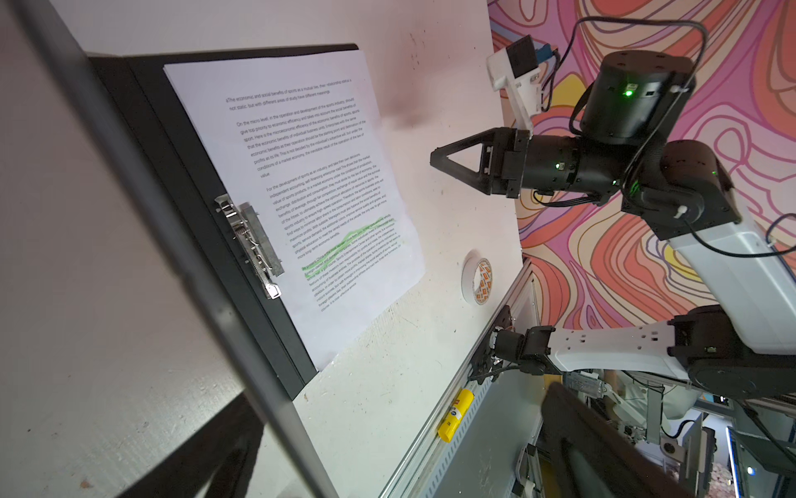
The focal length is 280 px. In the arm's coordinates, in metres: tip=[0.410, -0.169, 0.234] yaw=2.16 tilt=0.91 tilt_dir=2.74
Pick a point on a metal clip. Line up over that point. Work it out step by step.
Metal clip: pixel (241, 216)
Spot straight below the gripper: (213, 305)
Gap right in the image ≈ 0.023 m
Gap up in the image ≈ 0.074 m
Image right, in the arm's axes = (cos(yaw), sin(yaw)) = (cos(2.16), sin(2.16)) = (-0.556, 0.831)
Image up, in the arm's axes = (-sin(yaw), cos(yaw)) = (-0.831, -0.556)
Move = gap right × image right + gap up × image up = 0.023 × (-0.556, 0.831) + 0.074 × (-0.831, -0.556) = (-0.074, -0.022) m
New position = tip + move = (0.410, -0.169) + (-0.074, -0.022) = (0.336, -0.191) m
Distance to move = √((-0.074)² + (-0.022)²) = 0.077 m
Already lined up (within 0.02 m)? 0.077 ≥ 0.02, so no
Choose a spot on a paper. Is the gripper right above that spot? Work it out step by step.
Paper: pixel (286, 120)
Spot straight below the gripper: (213, 305)
Gap right in the image ≈ 0.065 m
Gap up in the image ≈ 0.168 m
Image right, in the arm's axes = (cos(yaw), sin(yaw)) = (cos(2.16), sin(2.16)) = (-0.556, 0.831)
Image up, in the arm's axes = (-sin(yaw), cos(yaw)) = (-0.831, -0.556)
Move = gap right × image right + gap up × image up = 0.065 × (-0.556, 0.831) + 0.168 × (-0.831, -0.556) = (-0.176, -0.039) m
New position = tip + move = (0.410, -0.169) + (-0.176, -0.039) = (0.234, -0.208) m
Distance to move = √((-0.176)² + (-0.039)²) = 0.180 m
Lined up (within 0.02 m)? 0.180 ≥ 0.02, so no
